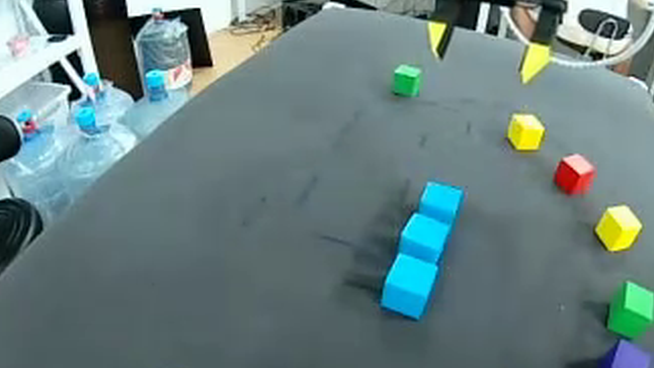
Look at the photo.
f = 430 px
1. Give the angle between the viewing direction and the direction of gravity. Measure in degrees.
51°
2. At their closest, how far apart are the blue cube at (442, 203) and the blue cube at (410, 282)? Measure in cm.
5.5 cm
